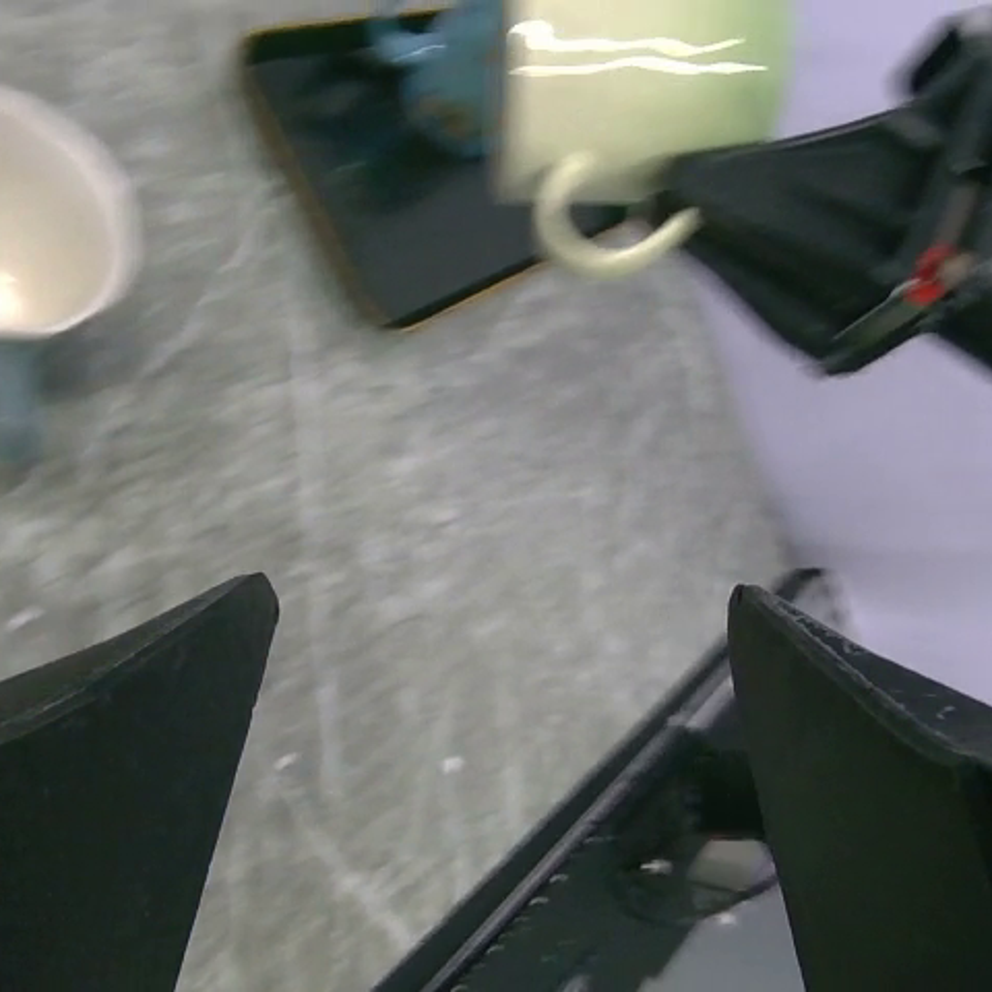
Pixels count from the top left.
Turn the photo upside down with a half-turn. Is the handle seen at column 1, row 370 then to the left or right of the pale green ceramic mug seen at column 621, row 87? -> Right
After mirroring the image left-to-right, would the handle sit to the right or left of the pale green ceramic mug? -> Right
